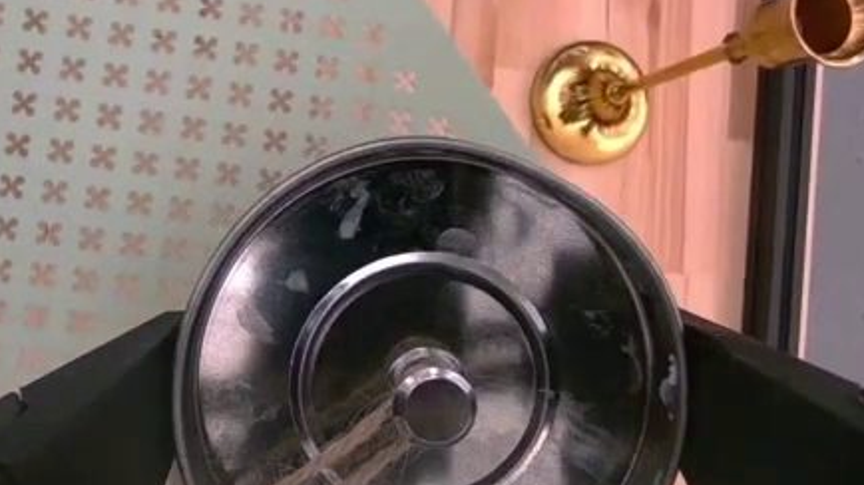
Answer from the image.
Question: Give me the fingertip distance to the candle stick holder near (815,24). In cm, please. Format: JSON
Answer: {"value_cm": 19.1}

